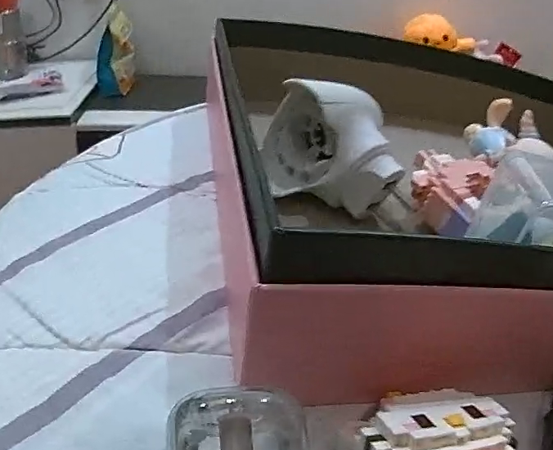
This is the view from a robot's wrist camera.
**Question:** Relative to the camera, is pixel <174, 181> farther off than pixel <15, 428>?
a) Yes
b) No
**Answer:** a

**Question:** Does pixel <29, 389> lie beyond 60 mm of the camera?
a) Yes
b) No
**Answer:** a

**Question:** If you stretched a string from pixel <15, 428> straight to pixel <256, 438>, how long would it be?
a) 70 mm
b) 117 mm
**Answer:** a

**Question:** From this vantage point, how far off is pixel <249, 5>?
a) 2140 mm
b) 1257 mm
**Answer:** b

